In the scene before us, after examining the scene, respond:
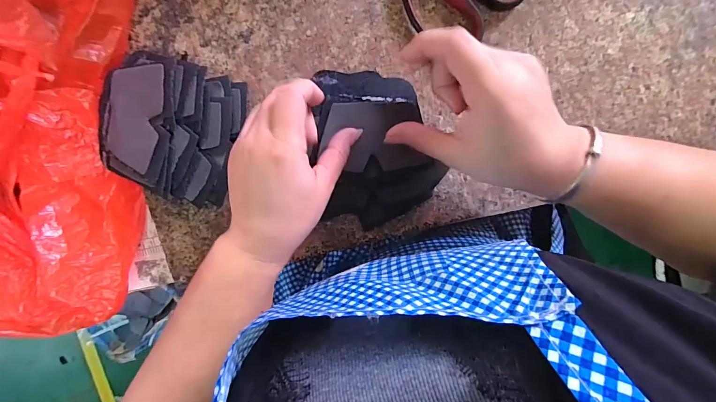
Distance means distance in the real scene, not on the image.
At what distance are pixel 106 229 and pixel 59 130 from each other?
95mm

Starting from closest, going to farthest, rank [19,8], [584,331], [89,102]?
[584,331]
[19,8]
[89,102]

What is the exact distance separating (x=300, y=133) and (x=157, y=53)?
18.7 centimetres

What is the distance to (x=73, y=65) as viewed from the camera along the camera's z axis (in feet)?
0.913

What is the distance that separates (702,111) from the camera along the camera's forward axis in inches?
12.05

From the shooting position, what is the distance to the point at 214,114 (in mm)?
297

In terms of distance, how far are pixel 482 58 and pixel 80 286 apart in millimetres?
376

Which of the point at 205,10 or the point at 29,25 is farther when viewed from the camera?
the point at 205,10

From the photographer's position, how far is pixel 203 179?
310 millimetres

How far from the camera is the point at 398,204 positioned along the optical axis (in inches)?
12.36

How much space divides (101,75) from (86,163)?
0.086 m

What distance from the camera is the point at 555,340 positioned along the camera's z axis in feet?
0.481

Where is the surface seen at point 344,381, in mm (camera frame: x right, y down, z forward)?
(-7, 92, 173)

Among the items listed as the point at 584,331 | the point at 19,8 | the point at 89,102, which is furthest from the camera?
the point at 89,102

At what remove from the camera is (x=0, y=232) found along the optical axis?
0.298 metres

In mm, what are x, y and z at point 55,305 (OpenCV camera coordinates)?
(-275, 95, 298)

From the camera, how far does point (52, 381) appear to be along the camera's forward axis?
1.191 metres

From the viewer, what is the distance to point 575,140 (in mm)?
228

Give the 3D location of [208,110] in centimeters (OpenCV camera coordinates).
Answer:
(-13.2, -7.9, 29.4)

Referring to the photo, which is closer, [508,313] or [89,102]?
[508,313]

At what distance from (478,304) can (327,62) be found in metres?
0.240

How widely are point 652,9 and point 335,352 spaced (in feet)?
1.223

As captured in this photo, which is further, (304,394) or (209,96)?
(209,96)
